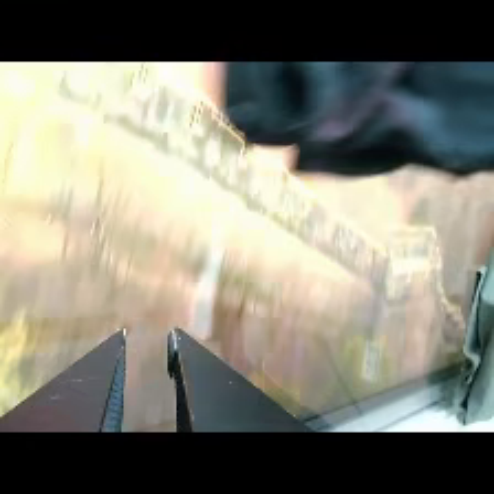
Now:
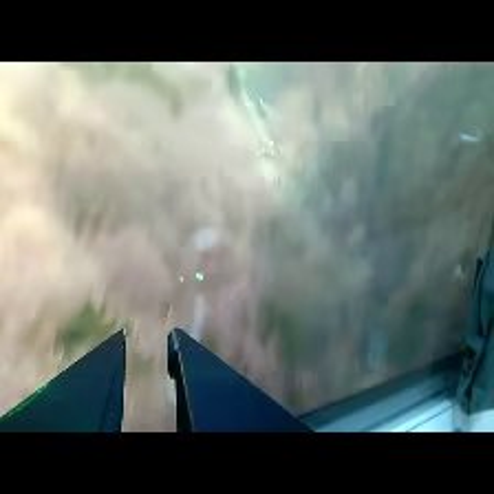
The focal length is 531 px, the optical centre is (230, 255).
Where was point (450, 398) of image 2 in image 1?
[447, 408]
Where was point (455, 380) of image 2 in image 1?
[451, 391]
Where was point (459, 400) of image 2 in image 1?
[455, 411]
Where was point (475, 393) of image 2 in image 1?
[470, 405]
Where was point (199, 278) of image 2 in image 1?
moved
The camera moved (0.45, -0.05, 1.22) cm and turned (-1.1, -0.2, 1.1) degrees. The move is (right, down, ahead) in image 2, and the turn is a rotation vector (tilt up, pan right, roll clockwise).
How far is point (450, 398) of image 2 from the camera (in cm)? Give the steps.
Same point in image 1: (447, 408)
Lens distortion: small
Corrected for the turn = (447, 408) rotated by (1.1, 0.2, -1.1) degrees = (451, 393)
Disparity in y = 393 - 398 = -5 px, too small to triangulate
Depth ≈ 54.2 cm
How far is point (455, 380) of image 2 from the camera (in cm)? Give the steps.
Same point in image 1: (451, 391)
Lens distortion: small
Corrected for the turn = (451, 391) rotated by (1.1, 0.2, -1.1) degrees = (455, 376)
Disparity in y = 376 - 380 = -4 px, too small to triangulate
Depth ≈ 53.9 cm
